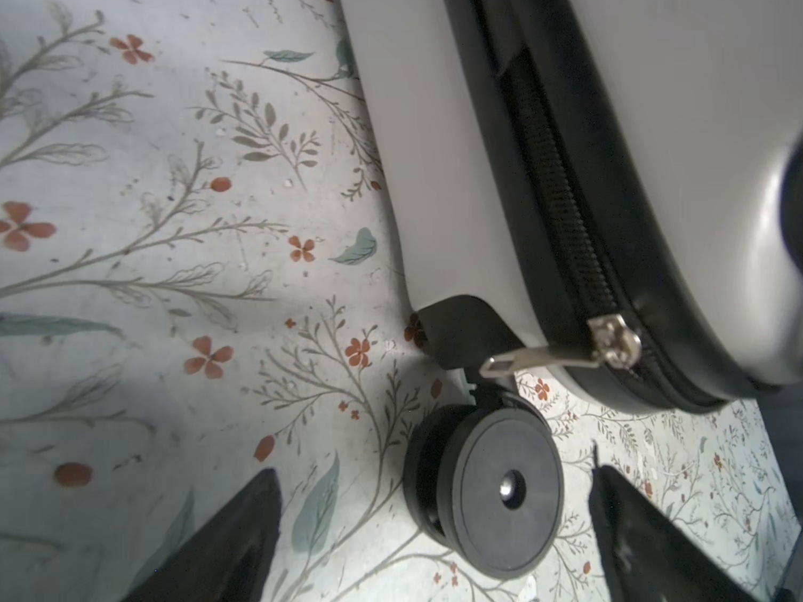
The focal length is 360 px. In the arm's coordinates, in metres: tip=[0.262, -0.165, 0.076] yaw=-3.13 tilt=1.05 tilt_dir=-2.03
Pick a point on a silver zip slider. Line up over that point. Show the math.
Silver zip slider: pixel (614, 338)
Where the gripper would land: (329, 477)
Error right in the image ~ 0.023 m
Error up in the image ~ 0.033 m
Image right, in the arm's axes = (cos(yaw), sin(yaw)) = (cos(-3.13), sin(-3.13)) = (-1.000, -0.012)
Image up, in the arm's axes = (-sin(yaw), cos(yaw)) = (0.012, -1.000)
Move = error right * image right + error up * image up = 0.023 * (-1.000, -0.012) + 0.033 * (0.012, -1.000) = (-0.023, -0.033) m
Goal = tip + move = (0.262, -0.165) + (-0.023, -0.033) = (0.239, -0.198) m
Distance to move = sqrt((-0.023)**2 + (-0.033)**2) = 0.040 m
Lined up before moving (within 0.02 m)? 0.040 >= 0.02, so no
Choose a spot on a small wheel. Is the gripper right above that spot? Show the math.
Small wheel: pixel (500, 467)
Where the gripper would land: (329, 477)
Error right in the image ~ 0.053 m
Error up in the image ~ 0.003 m
Image right, in the arm's axes = (cos(yaw), sin(yaw)) = (cos(-3.13), sin(-3.13)) = (-1.000, -0.012)
Image up, in the arm's axes = (-sin(yaw), cos(yaw)) = (0.012, -1.000)
Move = error right * image right + error up * image up = 0.053 * (-1.000, -0.012) + 0.003 * (0.012, -1.000) = (-0.053, -0.004) m
Goal = tip + move = (0.262, -0.165) + (-0.053, -0.004) = (0.209, -0.169) m
Distance to move = sqrt((-0.053)**2 + (-0.004)**2) = 0.053 m
Lined up (within 0.02 m)? 0.053 >= 0.02, so no
